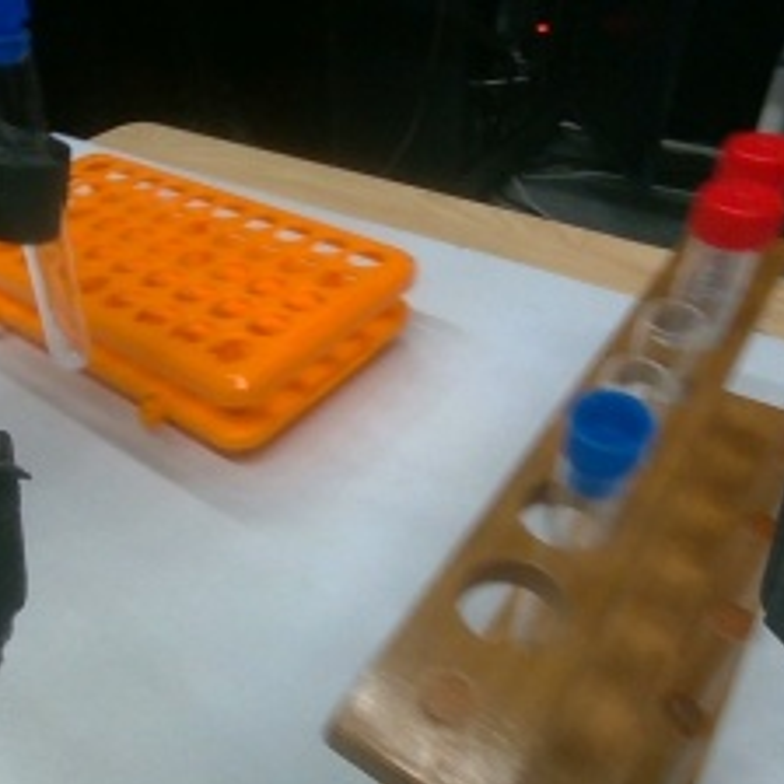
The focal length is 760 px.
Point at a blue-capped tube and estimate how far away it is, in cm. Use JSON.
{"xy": [603, 435], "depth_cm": 14.8}
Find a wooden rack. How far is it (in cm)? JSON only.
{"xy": [624, 645], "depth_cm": 22.8}
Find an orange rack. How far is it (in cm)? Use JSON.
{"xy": [222, 299], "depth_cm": 33.0}
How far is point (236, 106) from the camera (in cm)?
163.5
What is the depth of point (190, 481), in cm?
31.5
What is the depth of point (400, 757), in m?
0.137
